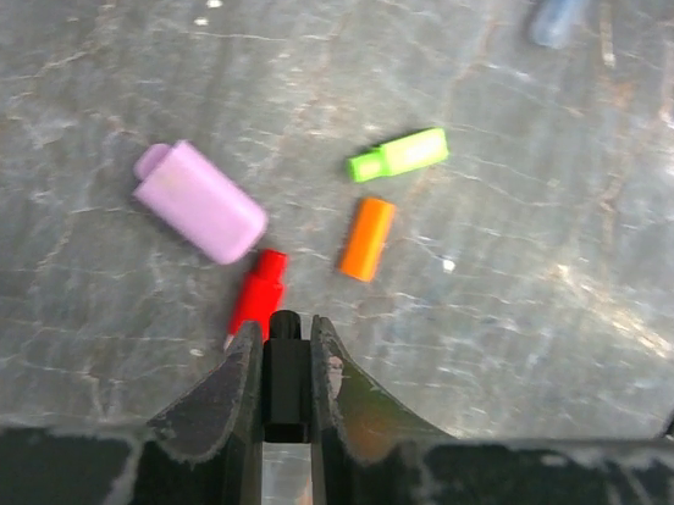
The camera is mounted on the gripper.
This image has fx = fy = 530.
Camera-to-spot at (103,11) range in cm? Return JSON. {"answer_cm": 16.3}
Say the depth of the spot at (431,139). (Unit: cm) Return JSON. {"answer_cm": 19.6}
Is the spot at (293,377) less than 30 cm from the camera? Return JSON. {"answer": true}
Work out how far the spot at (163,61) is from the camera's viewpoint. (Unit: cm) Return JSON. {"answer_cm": 17.1}
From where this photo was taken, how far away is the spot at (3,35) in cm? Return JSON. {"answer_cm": 15.4}
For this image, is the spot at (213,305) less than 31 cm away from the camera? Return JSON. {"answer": true}
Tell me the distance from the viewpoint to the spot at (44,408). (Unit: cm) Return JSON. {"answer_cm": 17.5}
